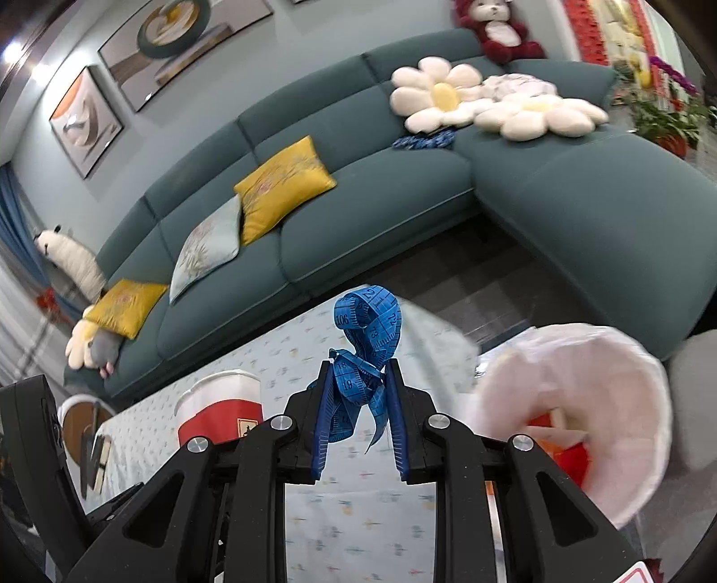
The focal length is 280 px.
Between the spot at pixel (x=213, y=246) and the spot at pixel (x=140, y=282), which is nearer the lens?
the spot at pixel (x=213, y=246)
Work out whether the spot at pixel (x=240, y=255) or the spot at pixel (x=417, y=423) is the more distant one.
the spot at pixel (x=240, y=255)
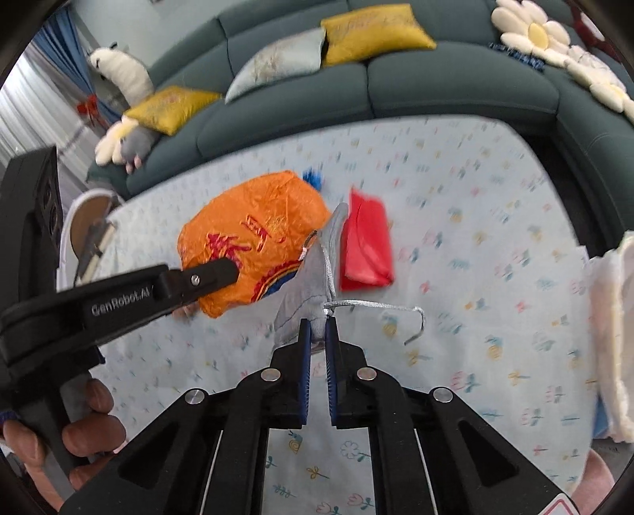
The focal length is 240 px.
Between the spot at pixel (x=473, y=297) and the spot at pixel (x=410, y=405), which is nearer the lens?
the spot at pixel (x=410, y=405)
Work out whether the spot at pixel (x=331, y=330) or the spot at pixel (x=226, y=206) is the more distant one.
the spot at pixel (x=226, y=206)
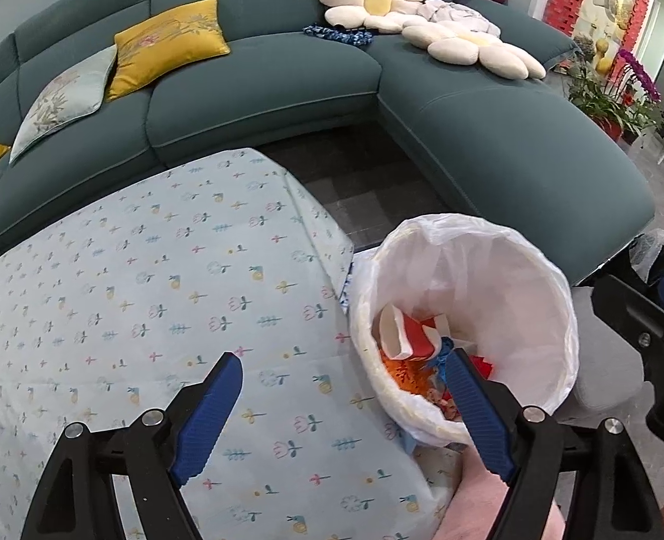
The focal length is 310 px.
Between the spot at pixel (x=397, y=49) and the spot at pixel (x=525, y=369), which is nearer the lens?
the spot at pixel (x=525, y=369)
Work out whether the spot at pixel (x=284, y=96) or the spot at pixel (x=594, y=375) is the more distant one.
the spot at pixel (x=284, y=96)
